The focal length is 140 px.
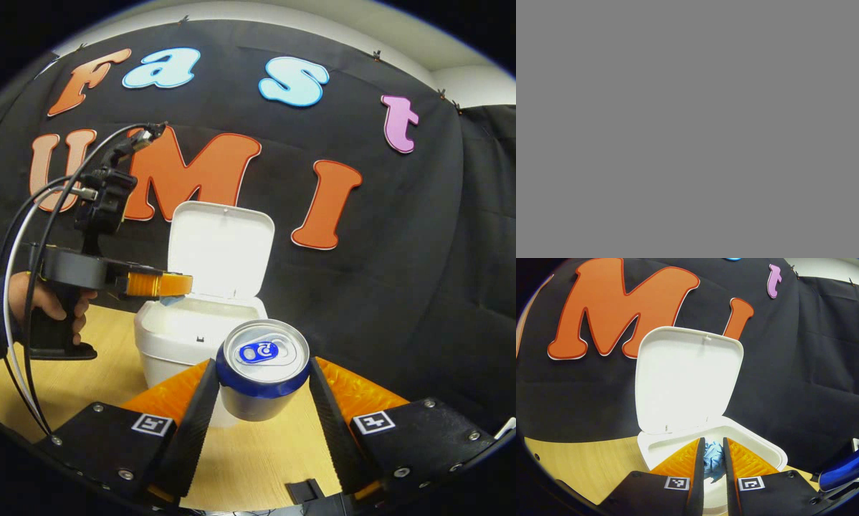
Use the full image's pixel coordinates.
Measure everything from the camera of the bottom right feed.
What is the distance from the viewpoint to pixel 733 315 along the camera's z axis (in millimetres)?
437

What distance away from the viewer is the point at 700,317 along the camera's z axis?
1.238 ft

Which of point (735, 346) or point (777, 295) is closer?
point (735, 346)

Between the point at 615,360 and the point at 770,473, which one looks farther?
the point at 615,360

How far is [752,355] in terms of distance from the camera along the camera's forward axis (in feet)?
2.019

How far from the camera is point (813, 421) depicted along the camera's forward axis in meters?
0.615

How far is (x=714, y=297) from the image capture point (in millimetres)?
360

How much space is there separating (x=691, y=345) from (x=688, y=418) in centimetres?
15.7

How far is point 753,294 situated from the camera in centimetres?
43.8

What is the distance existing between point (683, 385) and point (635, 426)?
358mm

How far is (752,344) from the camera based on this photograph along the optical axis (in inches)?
22.80

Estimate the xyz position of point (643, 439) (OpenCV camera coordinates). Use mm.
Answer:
(-74, 96, 206)

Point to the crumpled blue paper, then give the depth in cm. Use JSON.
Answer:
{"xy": [713, 458], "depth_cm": 11.1}

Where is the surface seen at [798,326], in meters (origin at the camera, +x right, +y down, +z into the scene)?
(0.757, -0.478, 0.653)

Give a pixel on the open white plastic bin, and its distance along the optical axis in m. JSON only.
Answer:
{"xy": [760, 446], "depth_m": 0.238}

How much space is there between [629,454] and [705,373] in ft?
1.442

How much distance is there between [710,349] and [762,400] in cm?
78.6

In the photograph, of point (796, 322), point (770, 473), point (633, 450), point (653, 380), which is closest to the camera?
point (770, 473)

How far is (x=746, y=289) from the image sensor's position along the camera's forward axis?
1.320 feet
